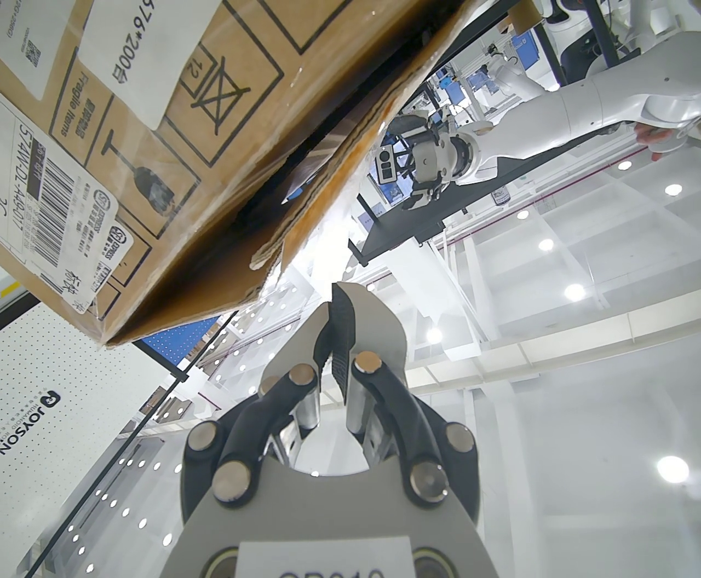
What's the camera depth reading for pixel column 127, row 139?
Roughly 7.3 cm.
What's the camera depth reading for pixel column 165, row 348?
Roughly 201.5 cm.
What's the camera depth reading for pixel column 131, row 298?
Roughly 12.0 cm.
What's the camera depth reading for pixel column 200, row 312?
Roughly 12.2 cm.
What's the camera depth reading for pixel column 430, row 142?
Roughly 38.5 cm.
